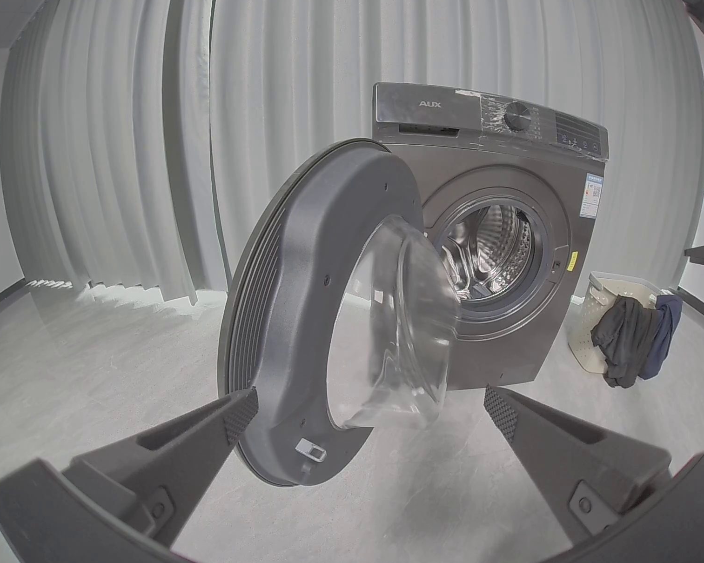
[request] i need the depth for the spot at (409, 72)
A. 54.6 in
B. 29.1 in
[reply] B. 29.1 in
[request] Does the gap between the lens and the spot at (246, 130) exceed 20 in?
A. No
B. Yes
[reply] B. Yes
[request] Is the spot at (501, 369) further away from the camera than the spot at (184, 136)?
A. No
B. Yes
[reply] A. No
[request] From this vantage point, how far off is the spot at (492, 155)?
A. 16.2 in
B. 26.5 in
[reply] A. 16.2 in
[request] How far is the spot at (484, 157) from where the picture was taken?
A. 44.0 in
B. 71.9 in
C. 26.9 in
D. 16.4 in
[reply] D. 16.4 in
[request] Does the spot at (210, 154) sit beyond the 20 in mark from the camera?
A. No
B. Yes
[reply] B. Yes
